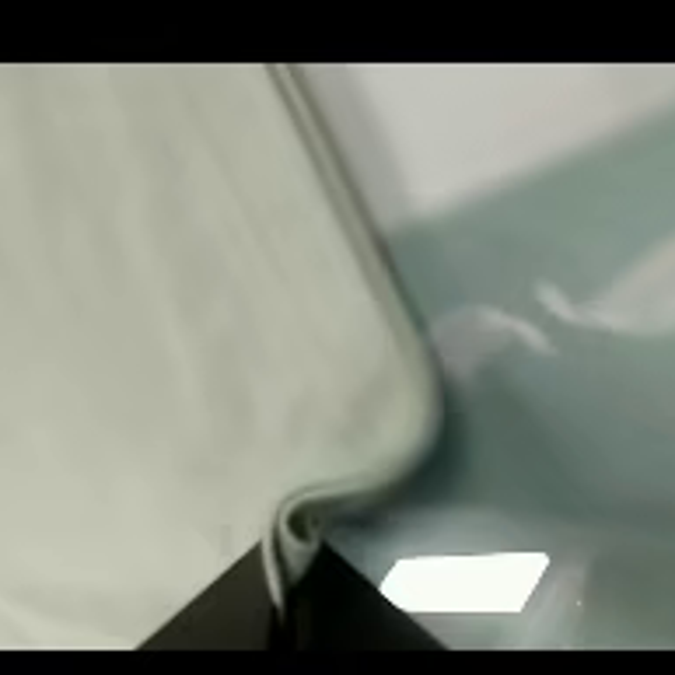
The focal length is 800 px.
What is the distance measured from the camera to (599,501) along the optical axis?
144 millimetres

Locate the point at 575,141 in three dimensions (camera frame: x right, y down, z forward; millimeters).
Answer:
(34, -28, 120)

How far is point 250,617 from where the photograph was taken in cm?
13.9

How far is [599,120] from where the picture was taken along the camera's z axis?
11.8 cm

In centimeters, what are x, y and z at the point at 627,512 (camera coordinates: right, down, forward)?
(5.1, 3.1, 14.2)

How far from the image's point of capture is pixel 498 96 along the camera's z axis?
123mm

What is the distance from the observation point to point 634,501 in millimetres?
141

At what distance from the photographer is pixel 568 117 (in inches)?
4.70

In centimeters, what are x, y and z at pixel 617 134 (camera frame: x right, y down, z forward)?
(3.8, -2.8, 11.6)

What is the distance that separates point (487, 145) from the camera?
0.128 meters

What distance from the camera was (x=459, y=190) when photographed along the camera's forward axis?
13.4cm

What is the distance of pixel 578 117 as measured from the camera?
11.9cm
